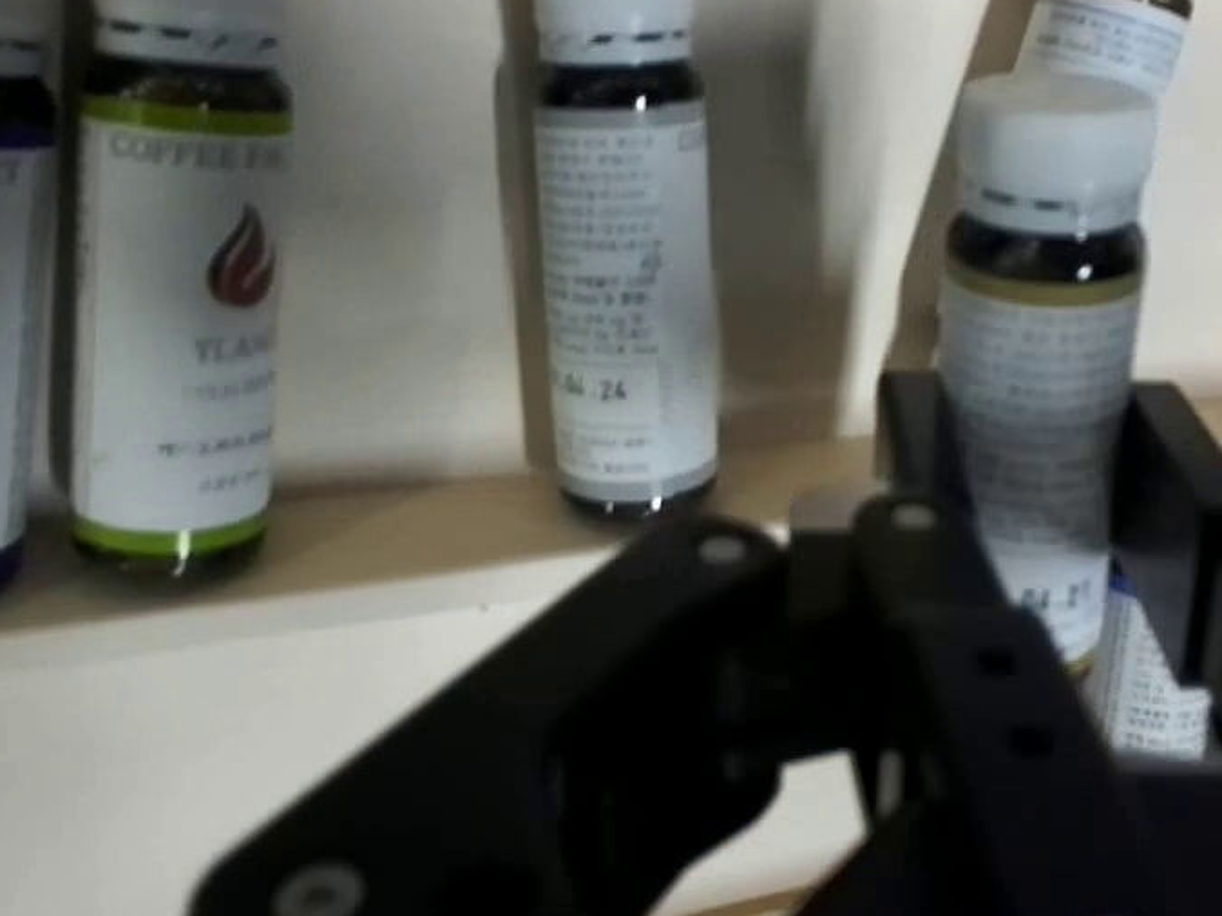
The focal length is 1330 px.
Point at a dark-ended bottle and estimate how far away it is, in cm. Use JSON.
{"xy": [623, 116], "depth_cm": 17.5}
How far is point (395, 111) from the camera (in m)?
0.186
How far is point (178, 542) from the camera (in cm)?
16.7
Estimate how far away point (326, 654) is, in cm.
20.1
